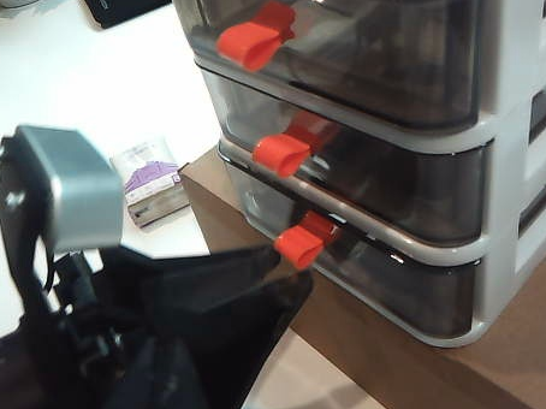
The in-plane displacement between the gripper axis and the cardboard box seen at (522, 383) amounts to 117mm to the right and 94mm down.
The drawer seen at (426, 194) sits 175mm from the camera.
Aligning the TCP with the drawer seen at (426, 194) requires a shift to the right.
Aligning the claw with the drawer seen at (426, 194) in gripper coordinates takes 73mm to the right and 22mm down.
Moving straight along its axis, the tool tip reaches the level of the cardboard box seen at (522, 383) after 65mm.
